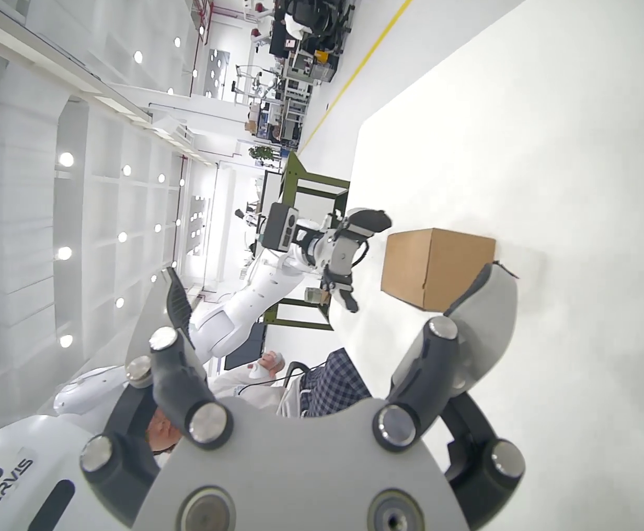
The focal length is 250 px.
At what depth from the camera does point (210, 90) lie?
513.7 cm

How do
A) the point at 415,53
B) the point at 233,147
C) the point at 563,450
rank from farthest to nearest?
the point at 233,147, the point at 415,53, the point at 563,450

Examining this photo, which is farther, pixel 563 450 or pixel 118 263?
pixel 118 263

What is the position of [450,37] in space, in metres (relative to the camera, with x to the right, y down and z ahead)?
(0.693, -1.215, 1.189)

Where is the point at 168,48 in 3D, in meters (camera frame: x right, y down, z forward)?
(-3.091, -4.359, 4.379)

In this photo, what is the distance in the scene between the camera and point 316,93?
4342 millimetres

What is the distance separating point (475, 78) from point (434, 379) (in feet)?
1.29

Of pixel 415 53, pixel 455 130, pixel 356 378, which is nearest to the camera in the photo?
pixel 455 130

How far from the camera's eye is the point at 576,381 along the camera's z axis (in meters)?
0.18

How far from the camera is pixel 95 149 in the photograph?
353.9 centimetres

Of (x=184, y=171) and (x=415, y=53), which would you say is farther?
(x=184, y=171)

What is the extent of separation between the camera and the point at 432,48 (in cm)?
134.3

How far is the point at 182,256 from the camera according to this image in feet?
19.96

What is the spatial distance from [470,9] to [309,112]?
419.6 cm

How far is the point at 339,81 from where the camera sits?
310.9 centimetres

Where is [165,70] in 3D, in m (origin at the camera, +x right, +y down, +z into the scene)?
(-3.134, -3.885, 4.428)

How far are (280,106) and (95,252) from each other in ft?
13.68

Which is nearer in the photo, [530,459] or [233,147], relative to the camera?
[530,459]

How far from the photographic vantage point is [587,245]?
18.1cm

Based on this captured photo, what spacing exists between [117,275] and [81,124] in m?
2.55

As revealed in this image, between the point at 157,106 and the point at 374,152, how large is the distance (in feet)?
17.91

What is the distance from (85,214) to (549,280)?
203.69 inches

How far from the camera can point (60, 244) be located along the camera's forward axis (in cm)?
329.6
